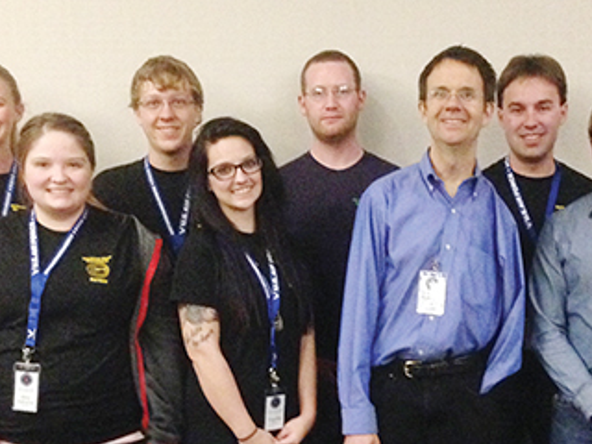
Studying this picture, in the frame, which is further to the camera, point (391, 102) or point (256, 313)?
point (391, 102)

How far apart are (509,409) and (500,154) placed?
1.04 m

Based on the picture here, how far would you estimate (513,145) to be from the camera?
7.84ft

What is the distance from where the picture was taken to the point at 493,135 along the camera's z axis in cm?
270

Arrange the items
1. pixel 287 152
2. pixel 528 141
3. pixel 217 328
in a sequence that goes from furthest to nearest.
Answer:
pixel 287 152 → pixel 528 141 → pixel 217 328

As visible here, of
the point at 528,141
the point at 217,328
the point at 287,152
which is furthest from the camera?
the point at 287,152

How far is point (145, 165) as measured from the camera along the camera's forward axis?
2447 millimetres

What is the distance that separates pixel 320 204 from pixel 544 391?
39.0 inches

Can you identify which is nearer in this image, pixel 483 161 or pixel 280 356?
pixel 280 356

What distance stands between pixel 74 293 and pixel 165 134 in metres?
0.71

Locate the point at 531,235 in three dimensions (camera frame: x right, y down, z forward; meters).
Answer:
(0.78, 0.05, 2.25)

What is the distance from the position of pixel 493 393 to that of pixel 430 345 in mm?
245

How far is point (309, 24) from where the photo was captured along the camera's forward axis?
269cm

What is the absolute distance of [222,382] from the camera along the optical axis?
6.12 ft

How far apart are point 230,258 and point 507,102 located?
1.14 metres

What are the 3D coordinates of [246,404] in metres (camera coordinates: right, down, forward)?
(-0.14, 0.51, 1.90)

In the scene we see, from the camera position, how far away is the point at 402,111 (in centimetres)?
270

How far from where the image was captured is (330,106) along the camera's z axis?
2390 millimetres

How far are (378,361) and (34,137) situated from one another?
1.16m

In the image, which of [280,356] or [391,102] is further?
[391,102]

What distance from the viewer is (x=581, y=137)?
105 inches

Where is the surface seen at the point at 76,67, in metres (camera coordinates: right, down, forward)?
(-0.84, -0.59, 2.73)

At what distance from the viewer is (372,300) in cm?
198
